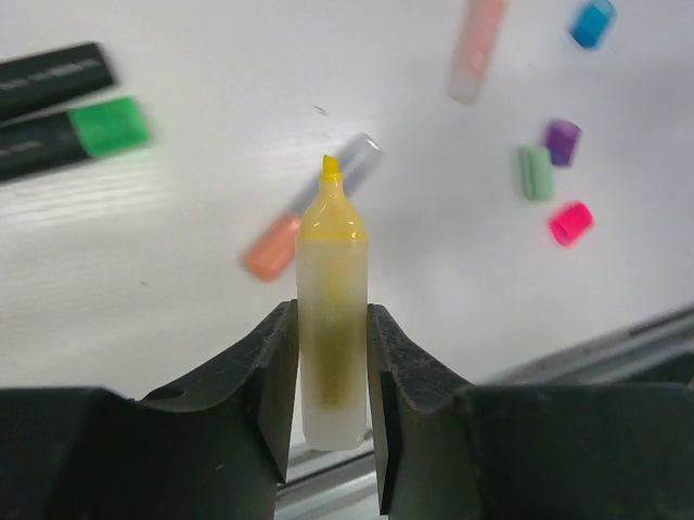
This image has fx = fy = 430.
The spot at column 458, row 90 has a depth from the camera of 301 millimetres.
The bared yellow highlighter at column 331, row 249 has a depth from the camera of 129 millimetres.
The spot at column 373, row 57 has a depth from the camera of 288 millimetres.
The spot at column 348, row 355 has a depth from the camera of 143 millimetres.
